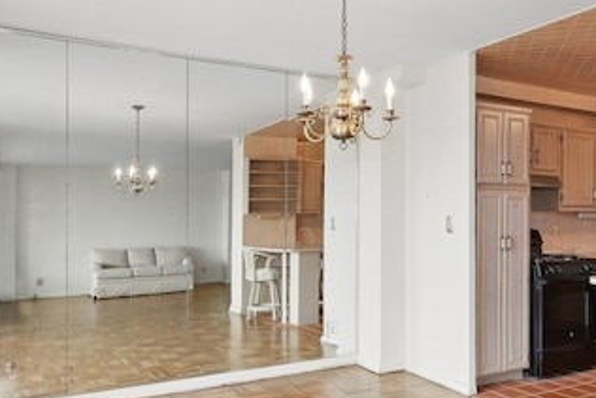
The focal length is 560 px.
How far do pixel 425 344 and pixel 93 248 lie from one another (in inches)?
109

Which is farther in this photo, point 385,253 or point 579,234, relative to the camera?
point 579,234

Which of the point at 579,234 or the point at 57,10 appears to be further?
the point at 579,234

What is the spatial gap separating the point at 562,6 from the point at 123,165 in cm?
323

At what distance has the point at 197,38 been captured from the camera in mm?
4016

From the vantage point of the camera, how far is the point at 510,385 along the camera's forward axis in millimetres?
4359

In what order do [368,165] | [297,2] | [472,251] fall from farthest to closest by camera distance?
[368,165] → [472,251] → [297,2]

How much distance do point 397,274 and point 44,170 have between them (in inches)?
114

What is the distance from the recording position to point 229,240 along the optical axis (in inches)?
192

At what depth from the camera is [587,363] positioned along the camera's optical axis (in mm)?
4787

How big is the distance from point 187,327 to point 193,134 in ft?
5.40

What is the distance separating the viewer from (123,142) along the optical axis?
14.6 ft

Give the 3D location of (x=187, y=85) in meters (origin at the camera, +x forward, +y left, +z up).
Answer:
(4.60, 0.89, 0.91)

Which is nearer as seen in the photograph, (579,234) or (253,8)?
(253,8)

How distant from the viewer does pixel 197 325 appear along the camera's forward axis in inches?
190

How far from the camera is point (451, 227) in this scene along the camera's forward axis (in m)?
4.36

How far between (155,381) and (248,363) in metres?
0.80

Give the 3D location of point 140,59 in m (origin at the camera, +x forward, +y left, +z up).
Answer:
(4.27, 1.17, 1.03)

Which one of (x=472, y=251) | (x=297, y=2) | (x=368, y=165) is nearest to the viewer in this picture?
(x=297, y=2)

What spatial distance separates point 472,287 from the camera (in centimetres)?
416

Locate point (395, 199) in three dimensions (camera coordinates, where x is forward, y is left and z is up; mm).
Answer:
(4844, -854, -7)

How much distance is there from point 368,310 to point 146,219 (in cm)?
204

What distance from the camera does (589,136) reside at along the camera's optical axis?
215 inches
